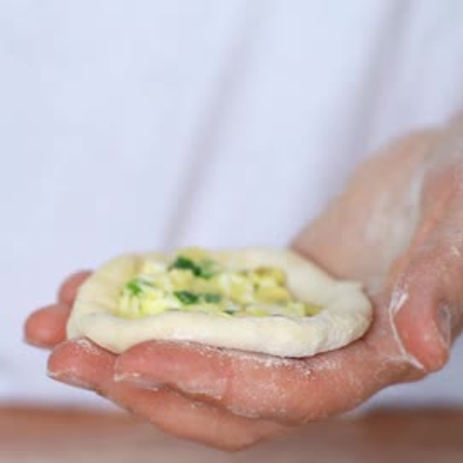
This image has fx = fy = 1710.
### What would a ruler say the flattened dough is, lengthwise?
0.092 m

### From this vantage point, how far off is the yellow filling seen at 209,289?
0.581 m

### In the real world, how long is the yellow filling seen at 209,289?
0.067 m

### Estimate how far from the lens the flattened dough is.
0.526 m

### Estimate the true distance between the flattened dough seen at 221,327 and the yellow filling seen at 209,289.
0.057 m

